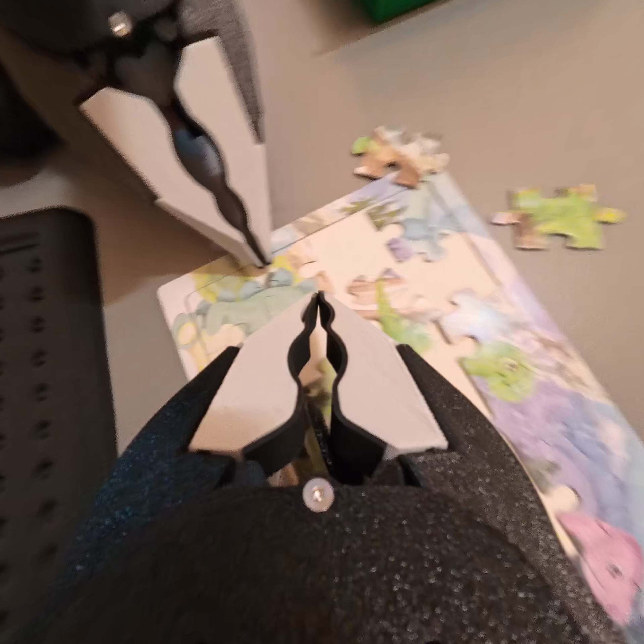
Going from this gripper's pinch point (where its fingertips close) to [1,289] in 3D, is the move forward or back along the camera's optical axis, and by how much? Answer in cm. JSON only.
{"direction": "forward", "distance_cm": 2.3}

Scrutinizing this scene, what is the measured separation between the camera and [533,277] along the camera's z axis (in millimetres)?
169

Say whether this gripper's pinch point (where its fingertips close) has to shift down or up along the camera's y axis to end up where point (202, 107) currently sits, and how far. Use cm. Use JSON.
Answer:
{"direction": "up", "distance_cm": 8.2}

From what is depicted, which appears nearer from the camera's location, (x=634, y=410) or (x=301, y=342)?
(x=301, y=342)

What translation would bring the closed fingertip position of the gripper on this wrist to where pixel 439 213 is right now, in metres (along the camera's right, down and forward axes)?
(0.080, -0.058, 0.031)

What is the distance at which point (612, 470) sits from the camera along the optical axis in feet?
0.47

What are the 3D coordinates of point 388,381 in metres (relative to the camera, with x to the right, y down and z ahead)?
(0.020, 0.018, 0.081)

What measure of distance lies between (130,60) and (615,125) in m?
0.29

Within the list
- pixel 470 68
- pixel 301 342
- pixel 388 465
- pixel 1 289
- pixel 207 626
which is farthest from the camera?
pixel 470 68

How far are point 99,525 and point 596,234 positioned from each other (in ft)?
0.86

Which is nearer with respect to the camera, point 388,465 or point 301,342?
point 388,465

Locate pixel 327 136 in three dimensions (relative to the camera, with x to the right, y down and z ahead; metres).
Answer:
(0.004, -0.141, 0.204)

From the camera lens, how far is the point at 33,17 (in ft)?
0.31

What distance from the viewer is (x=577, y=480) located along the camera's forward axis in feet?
0.47

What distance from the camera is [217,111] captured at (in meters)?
0.12

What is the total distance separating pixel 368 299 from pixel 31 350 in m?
0.21

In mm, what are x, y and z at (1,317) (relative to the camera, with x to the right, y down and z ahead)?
(-203, -3, 171)

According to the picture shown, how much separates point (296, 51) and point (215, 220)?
190 mm

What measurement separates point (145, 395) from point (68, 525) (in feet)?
0.24

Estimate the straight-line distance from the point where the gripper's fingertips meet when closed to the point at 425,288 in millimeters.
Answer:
71

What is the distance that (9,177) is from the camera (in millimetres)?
222

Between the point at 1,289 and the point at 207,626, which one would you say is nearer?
the point at 207,626

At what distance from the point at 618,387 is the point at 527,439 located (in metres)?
0.06

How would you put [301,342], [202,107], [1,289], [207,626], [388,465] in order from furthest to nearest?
[1,289] > [202,107] > [301,342] > [388,465] > [207,626]

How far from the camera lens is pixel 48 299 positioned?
0.17 m

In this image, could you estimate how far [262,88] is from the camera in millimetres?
219

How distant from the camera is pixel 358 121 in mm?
204
